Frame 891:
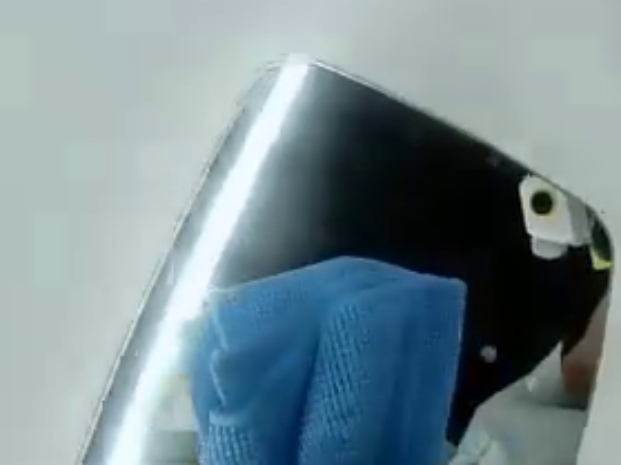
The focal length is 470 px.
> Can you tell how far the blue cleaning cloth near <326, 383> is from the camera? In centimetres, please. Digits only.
10.9
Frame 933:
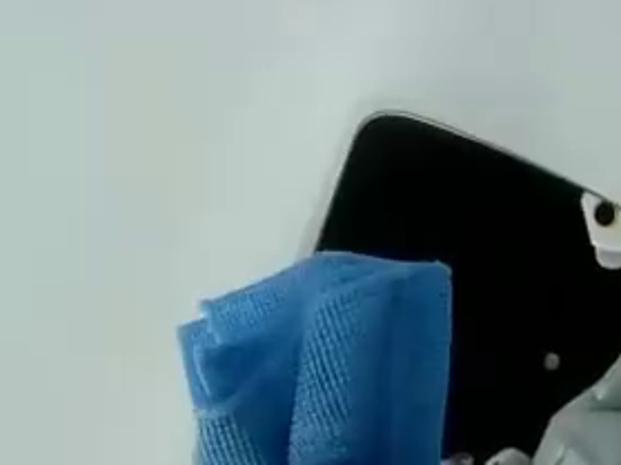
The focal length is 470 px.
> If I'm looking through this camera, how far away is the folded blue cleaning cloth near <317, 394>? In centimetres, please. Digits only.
10.9
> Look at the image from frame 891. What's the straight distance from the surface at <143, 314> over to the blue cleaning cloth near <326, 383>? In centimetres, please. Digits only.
6.1
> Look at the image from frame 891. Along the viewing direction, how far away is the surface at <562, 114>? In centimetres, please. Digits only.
20.4
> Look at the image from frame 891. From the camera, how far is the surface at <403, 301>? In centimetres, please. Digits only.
12.1
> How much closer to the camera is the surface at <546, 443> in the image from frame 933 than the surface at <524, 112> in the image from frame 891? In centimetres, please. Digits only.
6.1
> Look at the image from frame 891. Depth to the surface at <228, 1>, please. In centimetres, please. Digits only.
18.3
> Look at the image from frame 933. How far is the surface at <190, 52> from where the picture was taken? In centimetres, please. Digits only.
18.8
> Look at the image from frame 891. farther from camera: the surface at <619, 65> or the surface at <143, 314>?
surface at <619, 65>
